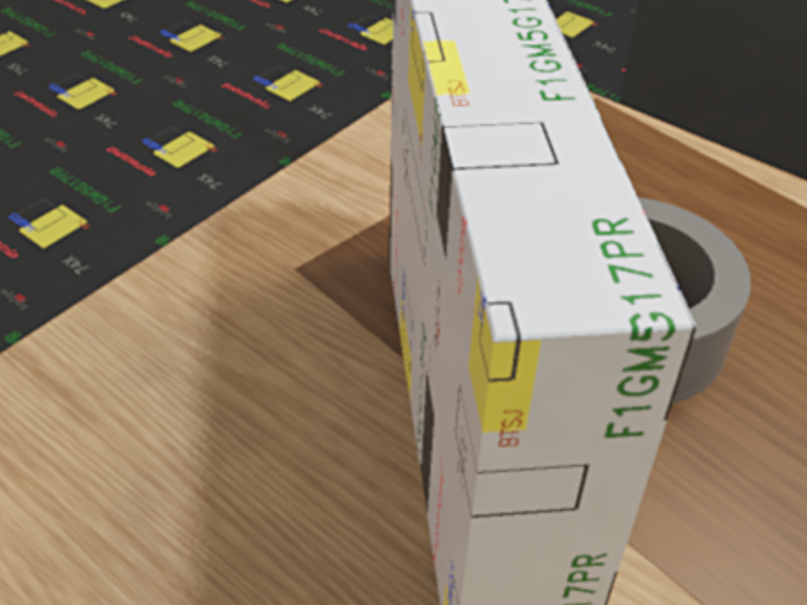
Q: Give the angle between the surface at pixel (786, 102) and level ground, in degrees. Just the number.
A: 90
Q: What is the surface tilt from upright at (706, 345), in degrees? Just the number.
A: 0
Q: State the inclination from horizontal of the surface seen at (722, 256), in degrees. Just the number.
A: 1
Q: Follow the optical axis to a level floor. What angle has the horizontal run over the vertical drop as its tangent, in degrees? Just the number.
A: 45
